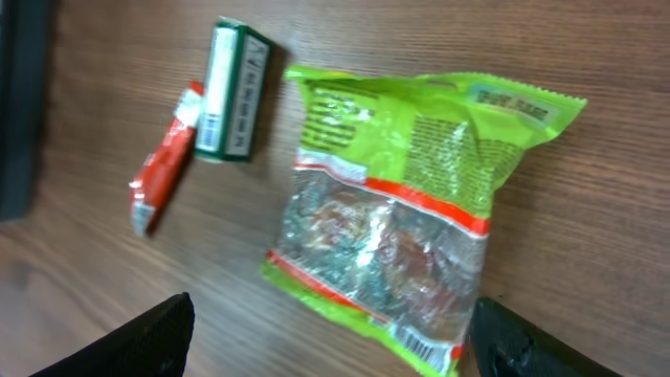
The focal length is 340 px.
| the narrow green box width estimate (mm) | 39 |
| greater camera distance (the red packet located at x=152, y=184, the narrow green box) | red packet |
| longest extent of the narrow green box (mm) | 92 |
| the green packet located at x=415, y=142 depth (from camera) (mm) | 170 |
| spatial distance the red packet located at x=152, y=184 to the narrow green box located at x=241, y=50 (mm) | 144 |
